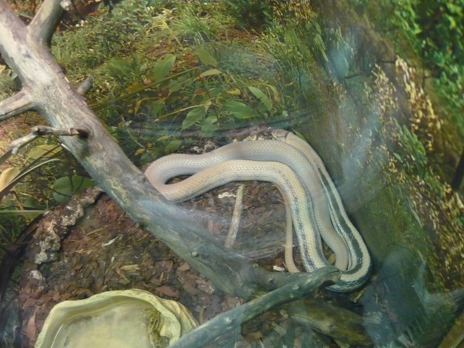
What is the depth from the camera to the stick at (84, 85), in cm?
87.0
